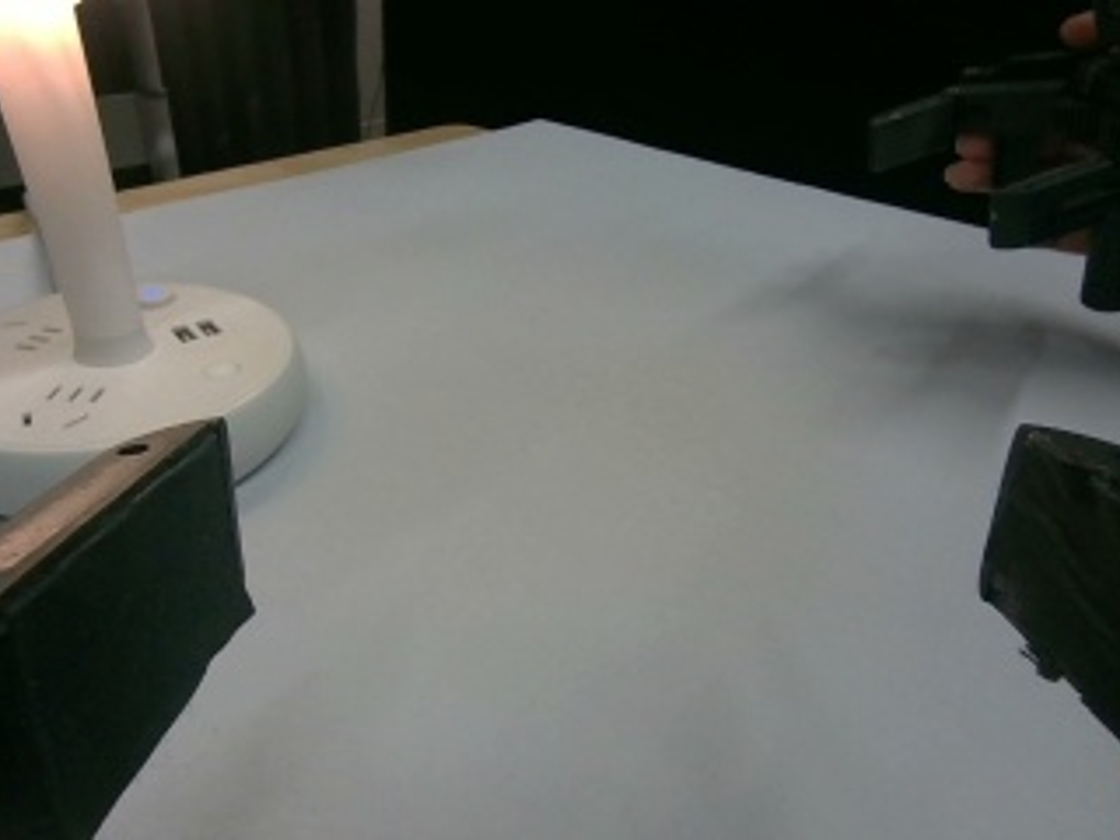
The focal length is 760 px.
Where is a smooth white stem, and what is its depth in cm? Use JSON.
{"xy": [89, 253], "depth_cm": 22.4}
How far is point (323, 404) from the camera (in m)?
0.29
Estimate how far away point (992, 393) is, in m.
0.34
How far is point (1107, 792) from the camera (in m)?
0.18
